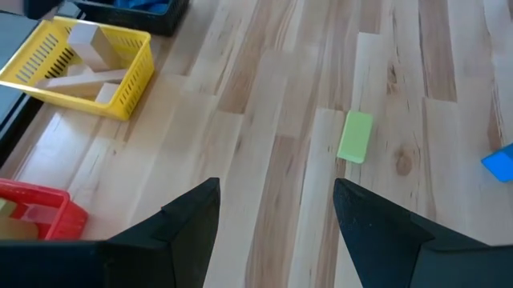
side offset from the fingertips to the green block at (x=351, y=148): 9.6 centimeters right.
the yellow bin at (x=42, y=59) left-right offset from the gripper axis: 29.6 centimeters left.
forward TCP travel left to the yellow bin: 25.9 centimeters.
